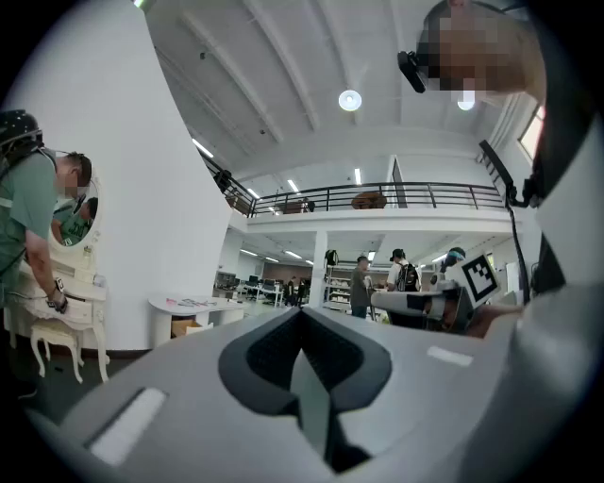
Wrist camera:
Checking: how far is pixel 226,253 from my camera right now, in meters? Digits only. 4.991
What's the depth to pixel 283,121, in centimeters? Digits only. 419.7
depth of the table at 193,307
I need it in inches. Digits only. 42.5
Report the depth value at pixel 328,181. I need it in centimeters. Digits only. 671.0
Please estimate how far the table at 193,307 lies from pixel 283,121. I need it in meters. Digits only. 5.849
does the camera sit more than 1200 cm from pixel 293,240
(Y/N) N
